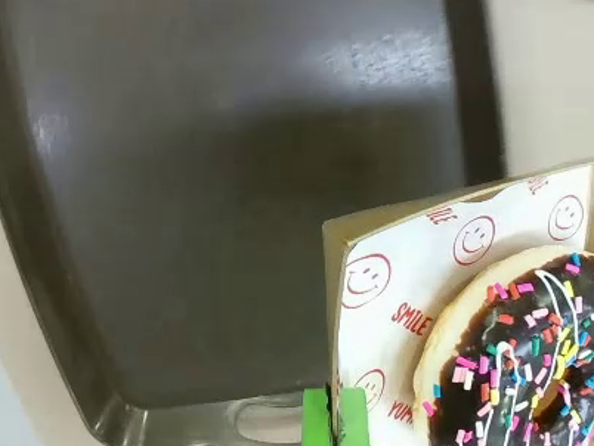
1. Measure the straight-line distance from point <84, 207> to point <454, 177>. In centimetres, please.
Estimated: 22.0 cm.
2. Work out how far point <480, 398> is from point <347, 139>. In centimetres, please.
About 17.6 cm.
3. how far away is point <145, 115> from the camera in this shot
In centimetres, please.
It's about 29.0 cm away.
4. Not the pixel distance, the real one: how far is point <395, 39> from point <277, 132>? In centimetres, please.
Roughly 8.3 cm in a straight line.
5. Which one is farther, camera-wise: point <480, 398> or point <395, 39>?
Point <395, 39> is deeper.
6. camera to point <277, 132> distance pls
In centimetres, please.
29.3 cm.
7. How far does point <84, 207> lie from the point of view of this shot? In centimetres, please.
It's about 30.7 cm away.
